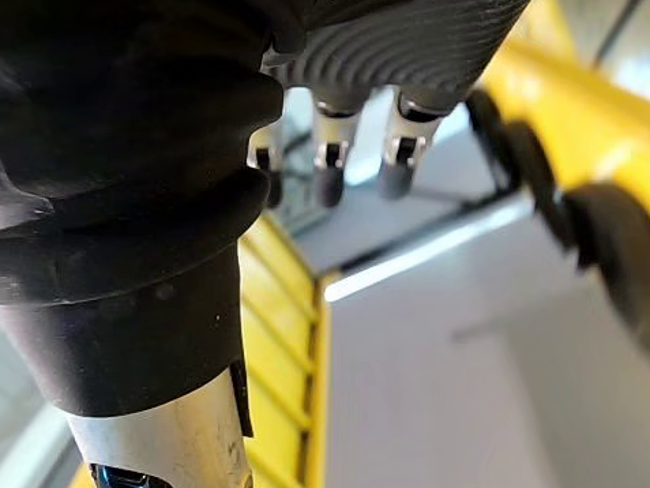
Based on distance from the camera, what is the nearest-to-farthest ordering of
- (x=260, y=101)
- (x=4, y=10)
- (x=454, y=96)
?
1. (x=4, y=10)
2. (x=260, y=101)
3. (x=454, y=96)

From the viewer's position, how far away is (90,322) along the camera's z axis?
0.06 meters

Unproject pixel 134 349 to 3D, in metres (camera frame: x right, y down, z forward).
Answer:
(-0.031, 0.017, 0.064)

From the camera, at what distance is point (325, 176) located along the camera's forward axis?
0.20m

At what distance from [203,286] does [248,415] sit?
4.1 cm

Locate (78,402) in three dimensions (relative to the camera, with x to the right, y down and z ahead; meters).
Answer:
(-0.043, 0.028, 0.067)

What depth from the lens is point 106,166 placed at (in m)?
0.05

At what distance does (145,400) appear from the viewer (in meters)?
0.07

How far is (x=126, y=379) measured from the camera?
0.215 feet

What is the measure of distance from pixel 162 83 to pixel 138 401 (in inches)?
2.06

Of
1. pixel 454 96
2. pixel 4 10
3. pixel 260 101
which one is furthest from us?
pixel 454 96

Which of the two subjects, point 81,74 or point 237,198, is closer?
point 81,74

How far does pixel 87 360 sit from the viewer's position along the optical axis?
0.06m

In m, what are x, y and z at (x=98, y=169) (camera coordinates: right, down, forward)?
(-0.028, -0.009, 0.048)

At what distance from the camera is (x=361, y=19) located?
0.07m

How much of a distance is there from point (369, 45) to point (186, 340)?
2.58 inches

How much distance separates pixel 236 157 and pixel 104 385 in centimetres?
4.4

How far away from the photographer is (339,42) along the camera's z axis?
8.1cm

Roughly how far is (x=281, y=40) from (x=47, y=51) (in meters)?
0.04

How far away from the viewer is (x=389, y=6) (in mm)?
71

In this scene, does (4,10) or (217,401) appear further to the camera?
(217,401)

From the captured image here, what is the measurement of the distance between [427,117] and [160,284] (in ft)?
0.34

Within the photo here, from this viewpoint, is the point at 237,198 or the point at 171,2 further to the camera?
the point at 237,198
